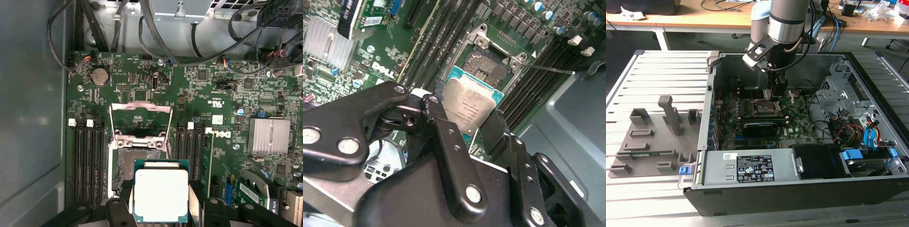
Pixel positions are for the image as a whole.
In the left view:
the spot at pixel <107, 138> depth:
23cm
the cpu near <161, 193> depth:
14cm
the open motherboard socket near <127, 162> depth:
23cm
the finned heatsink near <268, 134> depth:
23cm
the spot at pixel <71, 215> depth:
9cm
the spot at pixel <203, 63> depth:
23cm
